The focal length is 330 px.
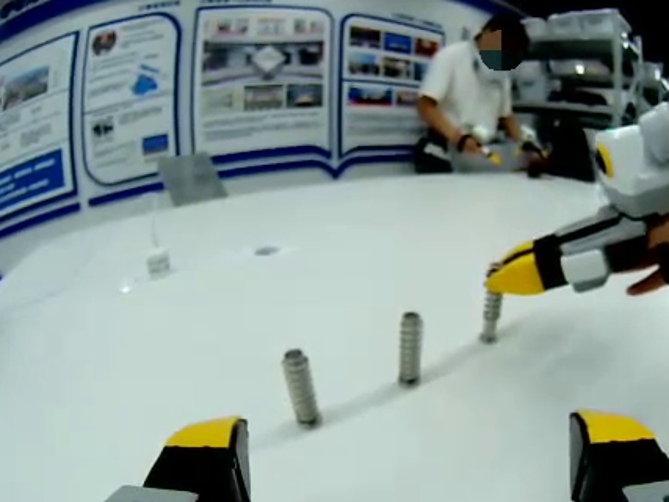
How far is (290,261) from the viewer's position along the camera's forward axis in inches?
18.83

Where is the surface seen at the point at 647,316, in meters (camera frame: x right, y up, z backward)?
(0.352, -0.074, -0.246)

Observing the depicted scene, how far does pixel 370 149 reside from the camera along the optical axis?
2456 millimetres

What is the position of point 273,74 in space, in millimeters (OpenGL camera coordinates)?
(-456, 1161, -1976)

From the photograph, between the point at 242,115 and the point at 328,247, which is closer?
the point at 328,247

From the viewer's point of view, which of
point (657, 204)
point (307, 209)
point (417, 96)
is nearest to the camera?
point (657, 204)

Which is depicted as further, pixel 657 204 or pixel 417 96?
pixel 417 96

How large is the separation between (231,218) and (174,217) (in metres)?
0.209

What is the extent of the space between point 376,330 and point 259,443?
0.155 meters

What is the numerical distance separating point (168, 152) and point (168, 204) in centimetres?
33.4

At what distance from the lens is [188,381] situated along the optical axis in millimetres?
242

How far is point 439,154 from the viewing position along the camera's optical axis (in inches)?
59.32

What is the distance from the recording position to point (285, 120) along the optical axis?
6.995ft

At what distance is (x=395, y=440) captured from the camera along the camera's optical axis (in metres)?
0.180

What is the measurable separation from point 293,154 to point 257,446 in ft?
7.267

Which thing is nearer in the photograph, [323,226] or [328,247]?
[328,247]

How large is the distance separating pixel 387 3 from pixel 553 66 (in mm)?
2116

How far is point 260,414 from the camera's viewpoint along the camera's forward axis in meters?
0.209

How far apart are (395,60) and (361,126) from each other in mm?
621

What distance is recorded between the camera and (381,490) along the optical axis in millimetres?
146

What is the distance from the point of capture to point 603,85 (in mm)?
2400

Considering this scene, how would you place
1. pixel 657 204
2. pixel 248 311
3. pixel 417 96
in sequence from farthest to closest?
pixel 417 96 > pixel 248 311 > pixel 657 204

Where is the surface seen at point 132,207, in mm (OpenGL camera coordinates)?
(-1358, 287, -1897)
